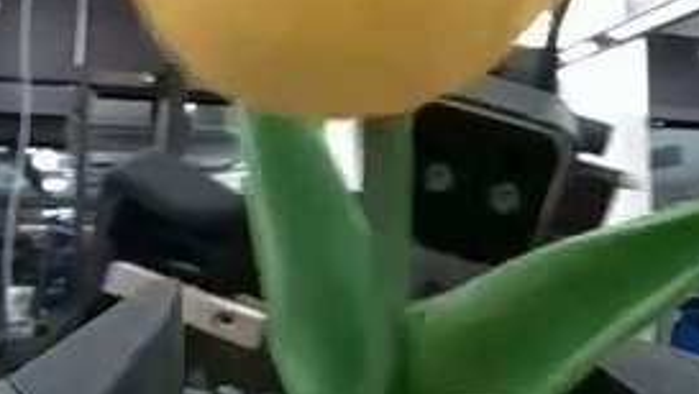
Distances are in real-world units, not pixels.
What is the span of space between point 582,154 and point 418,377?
0.14 m

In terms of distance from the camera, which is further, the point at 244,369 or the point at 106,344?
the point at 244,369

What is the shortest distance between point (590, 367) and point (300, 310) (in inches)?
1.42

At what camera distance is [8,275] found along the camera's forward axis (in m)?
3.94

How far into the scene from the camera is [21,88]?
4.34 m

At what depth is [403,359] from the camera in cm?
9.7

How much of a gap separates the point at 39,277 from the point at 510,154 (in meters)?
4.08

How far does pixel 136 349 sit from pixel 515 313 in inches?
1.63

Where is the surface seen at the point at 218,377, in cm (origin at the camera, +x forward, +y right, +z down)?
(23.3, -3.7, 5.1)

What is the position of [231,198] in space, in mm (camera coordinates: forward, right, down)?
(228, -33, 0)

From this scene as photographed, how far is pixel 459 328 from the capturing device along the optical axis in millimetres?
96

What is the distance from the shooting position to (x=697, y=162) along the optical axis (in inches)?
200.71

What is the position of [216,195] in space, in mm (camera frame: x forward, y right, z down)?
(225, -37, 0)

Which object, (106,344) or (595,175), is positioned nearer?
(106,344)

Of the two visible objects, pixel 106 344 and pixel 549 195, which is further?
pixel 549 195

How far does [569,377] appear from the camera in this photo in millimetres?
82

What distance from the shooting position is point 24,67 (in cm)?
437.6

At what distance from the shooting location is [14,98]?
4303 millimetres

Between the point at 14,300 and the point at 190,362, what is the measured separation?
3985mm

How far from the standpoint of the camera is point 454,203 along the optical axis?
0.761 feet

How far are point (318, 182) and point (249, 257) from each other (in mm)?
134
